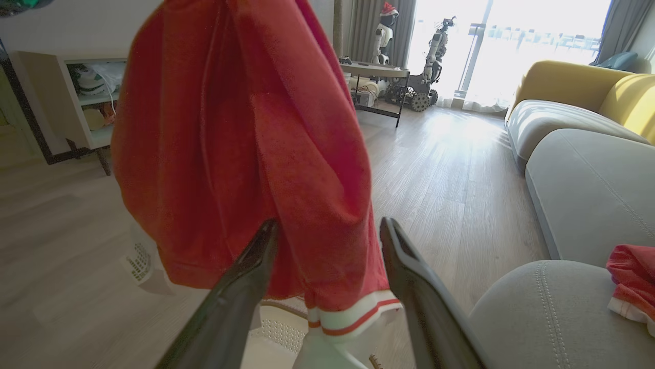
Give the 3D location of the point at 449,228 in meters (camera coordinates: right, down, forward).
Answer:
(0.493, 0.178, 1.016)

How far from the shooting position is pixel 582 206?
0.736 m

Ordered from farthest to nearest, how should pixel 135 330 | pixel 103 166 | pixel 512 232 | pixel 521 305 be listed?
1. pixel 103 166
2. pixel 512 232
3. pixel 135 330
4. pixel 521 305

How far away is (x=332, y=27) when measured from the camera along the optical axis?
9.334 feet

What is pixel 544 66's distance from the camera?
7.099ft

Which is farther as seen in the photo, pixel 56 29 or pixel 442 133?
pixel 442 133

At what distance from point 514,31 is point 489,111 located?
944mm

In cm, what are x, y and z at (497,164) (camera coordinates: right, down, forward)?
(115.3, -13.2, 169.7)

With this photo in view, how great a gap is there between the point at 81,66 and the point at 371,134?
1.769 metres

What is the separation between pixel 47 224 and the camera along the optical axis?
0.874m

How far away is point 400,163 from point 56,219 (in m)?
1.611

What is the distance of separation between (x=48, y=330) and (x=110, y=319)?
13.0 centimetres

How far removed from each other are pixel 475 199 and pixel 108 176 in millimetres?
1773

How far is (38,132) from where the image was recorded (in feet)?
3.906

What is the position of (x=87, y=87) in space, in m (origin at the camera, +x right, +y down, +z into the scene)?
(-1.111, -0.450, 1.149)

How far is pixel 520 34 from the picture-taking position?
9.492 ft

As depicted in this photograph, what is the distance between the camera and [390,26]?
3.020 metres

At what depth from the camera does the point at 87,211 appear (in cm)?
95.2

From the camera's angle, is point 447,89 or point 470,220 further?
point 447,89

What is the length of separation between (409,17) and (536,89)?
180.2 centimetres

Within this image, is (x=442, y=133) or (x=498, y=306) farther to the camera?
(x=442, y=133)

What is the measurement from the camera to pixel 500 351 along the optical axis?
339 millimetres

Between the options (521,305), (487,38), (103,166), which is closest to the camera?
(521,305)
